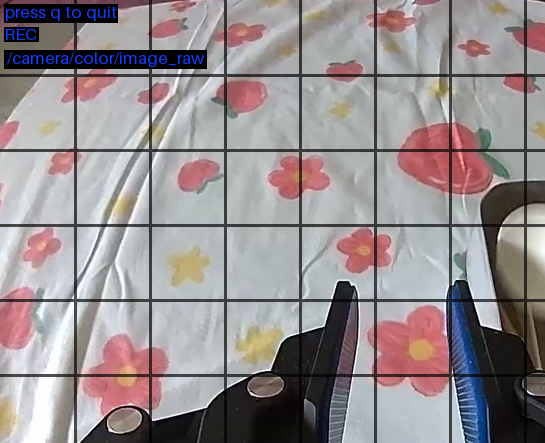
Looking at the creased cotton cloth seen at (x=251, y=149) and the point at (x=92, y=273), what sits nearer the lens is the point at (x=92, y=273).
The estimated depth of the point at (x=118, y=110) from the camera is 43.6 centimetres.
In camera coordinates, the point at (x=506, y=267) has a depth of 22.0 centimetres.
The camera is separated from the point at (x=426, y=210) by 30.8 centimetres.
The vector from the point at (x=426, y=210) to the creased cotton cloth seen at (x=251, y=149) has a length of 14.6 centimetres.
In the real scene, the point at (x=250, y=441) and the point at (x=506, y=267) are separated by 19.3 centimetres, point to point.
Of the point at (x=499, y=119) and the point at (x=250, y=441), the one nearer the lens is the point at (x=250, y=441).
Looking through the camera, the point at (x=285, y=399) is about 8.6 centimetres away.
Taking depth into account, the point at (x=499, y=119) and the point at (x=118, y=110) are 35.4 centimetres apart.
